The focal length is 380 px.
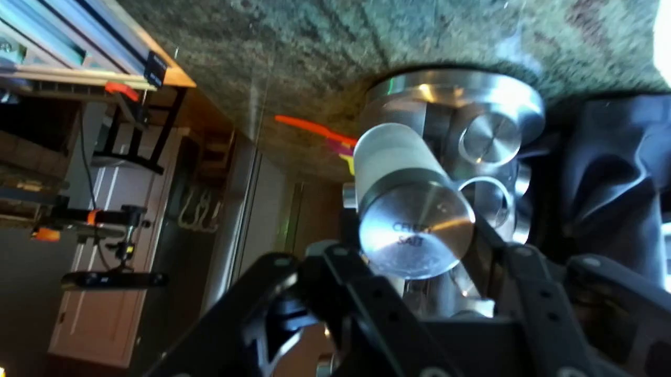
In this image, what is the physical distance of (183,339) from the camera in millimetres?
87

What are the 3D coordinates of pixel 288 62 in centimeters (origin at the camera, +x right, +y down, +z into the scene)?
(-5.1, -12.9, 38.6)

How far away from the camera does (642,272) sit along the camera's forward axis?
1.334 ft

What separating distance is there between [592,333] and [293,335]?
0.304 ft

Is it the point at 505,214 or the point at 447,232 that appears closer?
the point at 447,232

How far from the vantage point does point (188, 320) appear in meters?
3.135

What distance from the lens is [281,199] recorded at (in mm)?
955

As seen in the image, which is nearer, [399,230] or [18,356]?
[399,230]

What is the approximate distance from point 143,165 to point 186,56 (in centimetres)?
201.2

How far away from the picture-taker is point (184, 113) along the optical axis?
3.523m

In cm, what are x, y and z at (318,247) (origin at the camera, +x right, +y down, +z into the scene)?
(-0.7, 2.1, 13.8)

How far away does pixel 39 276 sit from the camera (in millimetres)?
3125

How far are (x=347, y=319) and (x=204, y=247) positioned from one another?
3521 millimetres

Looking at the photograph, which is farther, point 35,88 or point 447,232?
point 35,88

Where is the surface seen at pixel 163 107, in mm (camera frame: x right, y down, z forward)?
(-1311, -622, 2876)

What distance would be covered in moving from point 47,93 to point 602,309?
2.302 feet

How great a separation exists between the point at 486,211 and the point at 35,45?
1.688 feet

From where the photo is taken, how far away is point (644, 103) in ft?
1.093

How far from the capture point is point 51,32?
15.93 inches

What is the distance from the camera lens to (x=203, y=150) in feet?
12.478

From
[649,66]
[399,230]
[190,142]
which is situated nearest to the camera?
[399,230]

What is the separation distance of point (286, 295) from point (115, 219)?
71.0 cm

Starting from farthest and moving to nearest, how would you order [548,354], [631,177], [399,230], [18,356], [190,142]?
[190,142] → [18,356] → [631,177] → [399,230] → [548,354]
